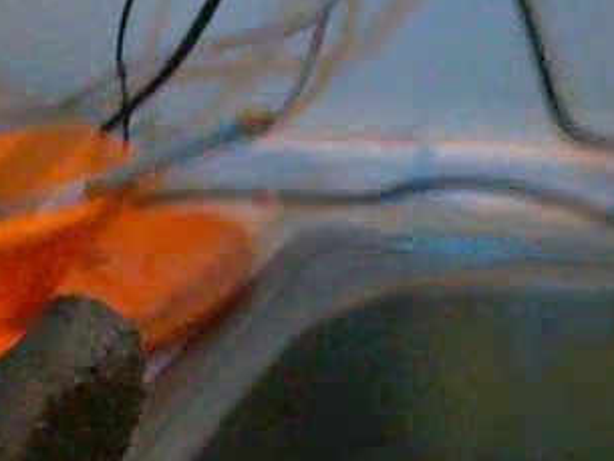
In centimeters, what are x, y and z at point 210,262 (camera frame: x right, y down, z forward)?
(-4.6, 1.6, 38.7)

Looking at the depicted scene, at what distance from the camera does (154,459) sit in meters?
0.26

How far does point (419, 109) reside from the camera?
48.2 cm

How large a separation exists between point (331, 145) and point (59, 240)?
23.0 cm

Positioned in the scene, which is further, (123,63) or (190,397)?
(123,63)

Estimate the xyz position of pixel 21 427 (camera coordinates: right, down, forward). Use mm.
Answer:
(-25, 17, 70)

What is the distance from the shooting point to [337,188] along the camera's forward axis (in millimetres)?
501

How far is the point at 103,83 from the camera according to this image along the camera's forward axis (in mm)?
521

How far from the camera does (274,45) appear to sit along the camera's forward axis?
0.48m

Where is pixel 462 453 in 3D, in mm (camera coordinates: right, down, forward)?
(80, 117, 410)

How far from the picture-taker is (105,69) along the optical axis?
0.52m

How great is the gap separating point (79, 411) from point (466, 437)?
14.00 inches

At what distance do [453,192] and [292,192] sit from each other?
0.10 metres

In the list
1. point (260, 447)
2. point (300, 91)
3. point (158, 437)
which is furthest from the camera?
point (300, 91)

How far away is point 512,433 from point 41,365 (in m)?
0.37

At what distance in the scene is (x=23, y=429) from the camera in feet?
0.23

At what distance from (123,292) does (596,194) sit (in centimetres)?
26.5

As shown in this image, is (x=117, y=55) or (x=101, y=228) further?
(x=117, y=55)

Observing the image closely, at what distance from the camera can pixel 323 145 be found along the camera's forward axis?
505 millimetres

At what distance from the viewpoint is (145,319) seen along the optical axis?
0.34m

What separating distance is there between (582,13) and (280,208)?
0.20 m

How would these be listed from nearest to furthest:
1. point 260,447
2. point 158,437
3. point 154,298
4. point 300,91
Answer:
1. point 158,437
2. point 260,447
3. point 154,298
4. point 300,91

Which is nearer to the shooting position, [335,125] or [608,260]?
[608,260]
